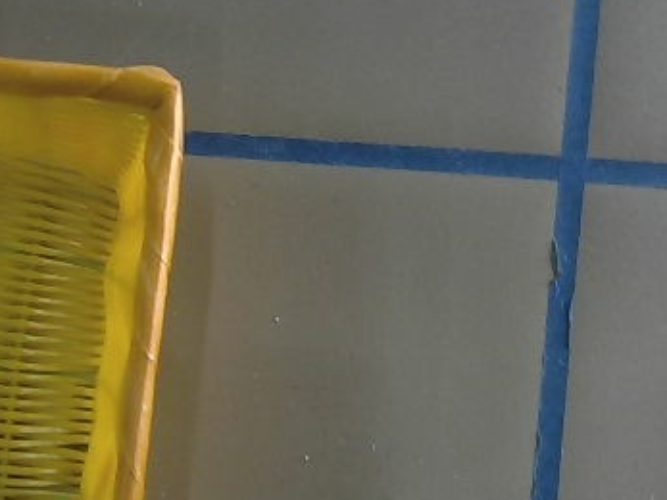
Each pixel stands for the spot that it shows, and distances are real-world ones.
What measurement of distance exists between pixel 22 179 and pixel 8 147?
0.59 inches

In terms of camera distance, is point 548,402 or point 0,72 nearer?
point 0,72

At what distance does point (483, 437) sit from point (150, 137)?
175 mm

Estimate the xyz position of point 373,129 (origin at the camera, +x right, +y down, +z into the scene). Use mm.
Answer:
(16, -49, 358)

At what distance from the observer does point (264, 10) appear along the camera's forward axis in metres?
0.361

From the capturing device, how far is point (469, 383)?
0.358 meters

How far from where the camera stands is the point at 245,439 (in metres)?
0.368

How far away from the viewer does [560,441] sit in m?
0.355

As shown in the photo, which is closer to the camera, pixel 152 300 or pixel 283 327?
pixel 152 300

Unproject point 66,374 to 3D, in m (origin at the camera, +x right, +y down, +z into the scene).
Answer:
(-0.109, 0.050, 0.368)

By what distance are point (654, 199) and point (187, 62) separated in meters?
0.196

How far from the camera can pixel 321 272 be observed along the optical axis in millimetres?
362

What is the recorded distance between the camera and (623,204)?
1.142ft

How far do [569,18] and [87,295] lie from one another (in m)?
0.224

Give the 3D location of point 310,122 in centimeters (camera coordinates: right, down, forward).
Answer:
(-0.9, -5.2, 36.0)

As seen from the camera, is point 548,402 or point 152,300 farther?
point 548,402

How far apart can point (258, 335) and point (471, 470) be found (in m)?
0.102

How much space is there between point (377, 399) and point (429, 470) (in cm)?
3.5

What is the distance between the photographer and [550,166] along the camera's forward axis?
1.150 ft

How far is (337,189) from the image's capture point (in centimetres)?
36.0

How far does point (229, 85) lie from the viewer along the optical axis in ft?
1.192
